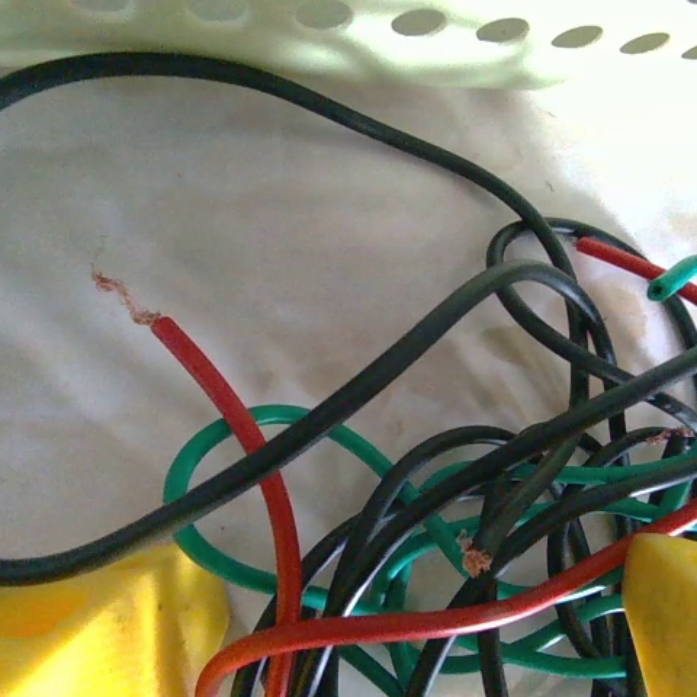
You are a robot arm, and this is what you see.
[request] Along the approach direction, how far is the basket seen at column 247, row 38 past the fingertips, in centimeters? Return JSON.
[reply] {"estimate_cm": 2.7}
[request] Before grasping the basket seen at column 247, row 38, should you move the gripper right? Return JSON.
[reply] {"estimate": false}
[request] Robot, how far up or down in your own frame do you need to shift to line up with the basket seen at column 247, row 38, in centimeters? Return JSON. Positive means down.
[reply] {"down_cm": -7.7}
